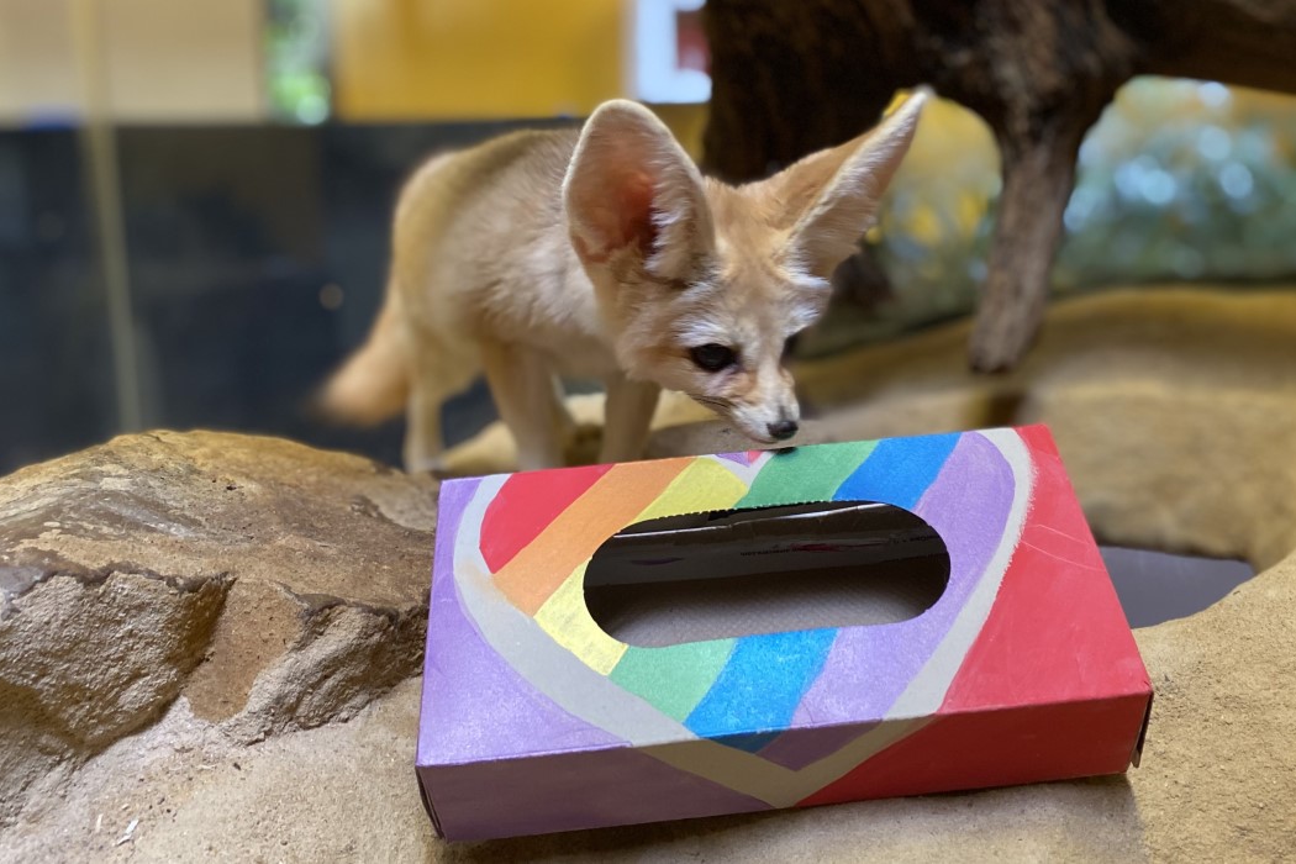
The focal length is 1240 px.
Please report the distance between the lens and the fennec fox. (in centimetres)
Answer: Around 52.7cm
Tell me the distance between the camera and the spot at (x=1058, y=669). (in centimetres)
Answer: Around 38.9cm
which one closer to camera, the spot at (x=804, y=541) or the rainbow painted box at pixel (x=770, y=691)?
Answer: The rainbow painted box at pixel (x=770, y=691)
